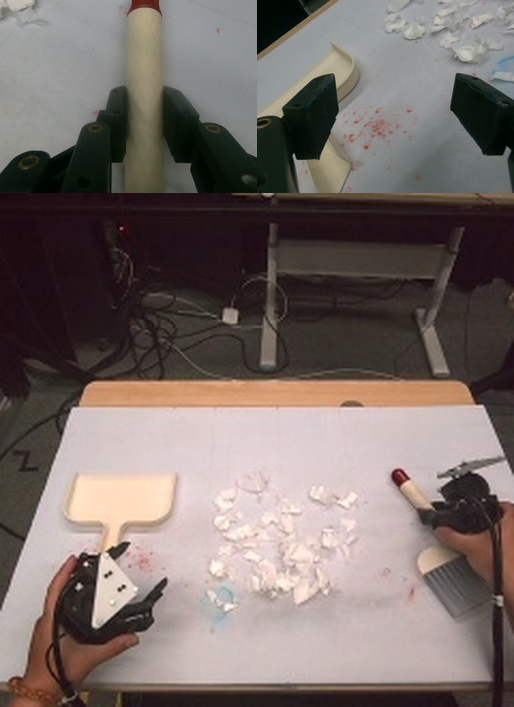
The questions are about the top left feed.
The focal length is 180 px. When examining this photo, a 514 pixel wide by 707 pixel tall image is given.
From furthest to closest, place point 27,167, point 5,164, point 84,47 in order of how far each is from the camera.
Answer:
1. point 84,47
2. point 5,164
3. point 27,167

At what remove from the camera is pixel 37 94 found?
0.114 meters

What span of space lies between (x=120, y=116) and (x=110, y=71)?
0.175 ft

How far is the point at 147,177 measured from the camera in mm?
79

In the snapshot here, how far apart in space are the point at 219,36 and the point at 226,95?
0.151 ft

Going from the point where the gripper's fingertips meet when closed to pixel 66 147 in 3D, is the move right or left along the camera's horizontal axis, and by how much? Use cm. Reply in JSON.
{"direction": "left", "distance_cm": 4.7}

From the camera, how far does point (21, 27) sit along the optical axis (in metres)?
0.128

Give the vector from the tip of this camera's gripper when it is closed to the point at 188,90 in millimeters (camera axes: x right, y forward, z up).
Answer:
(30, 4, 10)

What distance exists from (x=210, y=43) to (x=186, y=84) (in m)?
0.038

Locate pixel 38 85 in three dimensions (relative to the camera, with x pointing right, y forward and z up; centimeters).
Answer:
(-5.9, 11.6, 0.7)

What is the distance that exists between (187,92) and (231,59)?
0.042m

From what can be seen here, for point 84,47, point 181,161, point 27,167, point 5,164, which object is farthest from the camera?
point 84,47

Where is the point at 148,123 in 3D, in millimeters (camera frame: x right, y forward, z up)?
(10, 85, -13)

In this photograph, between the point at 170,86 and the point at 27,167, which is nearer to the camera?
the point at 27,167

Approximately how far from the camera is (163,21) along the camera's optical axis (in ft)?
0.431

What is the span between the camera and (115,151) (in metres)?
0.076

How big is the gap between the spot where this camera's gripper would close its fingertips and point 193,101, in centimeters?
3.3

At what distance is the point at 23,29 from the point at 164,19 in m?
0.105

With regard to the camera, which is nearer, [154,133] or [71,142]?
[154,133]

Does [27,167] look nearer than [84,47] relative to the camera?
Yes

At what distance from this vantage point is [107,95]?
114 mm

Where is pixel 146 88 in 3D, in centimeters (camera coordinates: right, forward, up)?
(0.9, 8.9, 0.4)

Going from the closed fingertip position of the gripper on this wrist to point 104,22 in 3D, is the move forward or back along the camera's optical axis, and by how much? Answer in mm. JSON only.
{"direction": "forward", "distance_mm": 18}

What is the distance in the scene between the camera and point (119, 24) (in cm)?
13.0

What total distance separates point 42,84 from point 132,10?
7.5cm

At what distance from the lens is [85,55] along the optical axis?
0.123 m

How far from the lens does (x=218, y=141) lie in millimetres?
62
